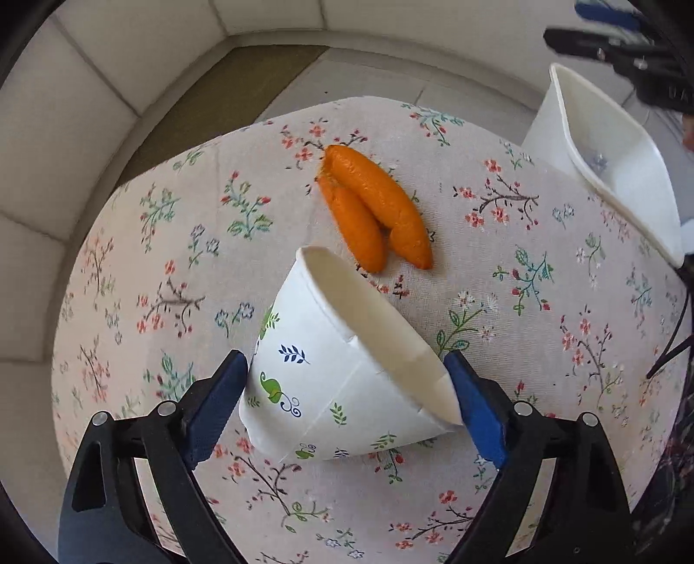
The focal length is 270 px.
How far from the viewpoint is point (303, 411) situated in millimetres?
87

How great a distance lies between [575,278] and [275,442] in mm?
191

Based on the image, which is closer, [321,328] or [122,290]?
[321,328]

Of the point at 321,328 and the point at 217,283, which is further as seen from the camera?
the point at 217,283

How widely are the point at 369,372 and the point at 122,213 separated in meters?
0.238

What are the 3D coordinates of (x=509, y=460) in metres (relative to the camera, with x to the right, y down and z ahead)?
(0.041, 0.045, 0.047)

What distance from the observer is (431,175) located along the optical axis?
0.476 feet

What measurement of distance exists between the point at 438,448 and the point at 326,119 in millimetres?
214

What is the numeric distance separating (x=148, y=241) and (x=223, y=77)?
30.73 inches

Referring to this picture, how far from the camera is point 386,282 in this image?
0.439 ft

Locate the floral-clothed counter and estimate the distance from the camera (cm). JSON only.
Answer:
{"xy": [541, 303], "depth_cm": 12.2}

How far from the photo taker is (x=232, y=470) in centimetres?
11.7

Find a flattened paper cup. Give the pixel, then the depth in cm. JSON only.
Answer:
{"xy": [347, 369], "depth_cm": 7.4}

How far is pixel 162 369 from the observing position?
5.07 inches

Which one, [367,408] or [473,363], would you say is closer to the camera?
[367,408]

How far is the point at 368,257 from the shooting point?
0.426ft

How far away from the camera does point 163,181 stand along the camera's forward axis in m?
0.164

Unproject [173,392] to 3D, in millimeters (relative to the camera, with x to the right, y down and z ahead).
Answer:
(-103, 65, 125)

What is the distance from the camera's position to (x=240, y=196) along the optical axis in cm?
15.6
